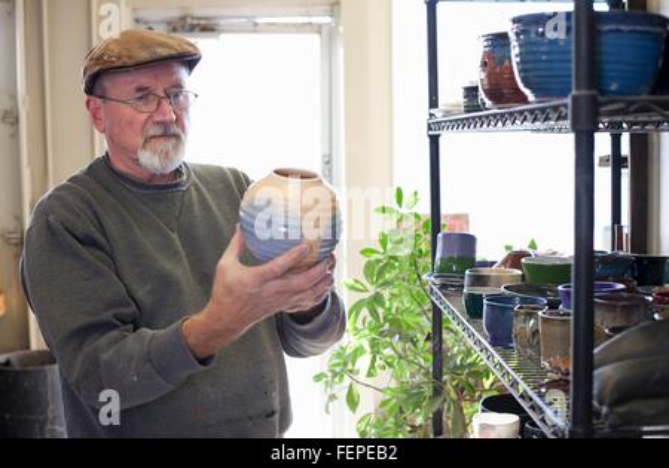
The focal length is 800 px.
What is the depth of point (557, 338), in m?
0.953
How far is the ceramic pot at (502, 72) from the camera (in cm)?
112.2
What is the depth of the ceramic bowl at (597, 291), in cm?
109.1
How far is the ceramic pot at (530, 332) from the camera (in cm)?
106.2
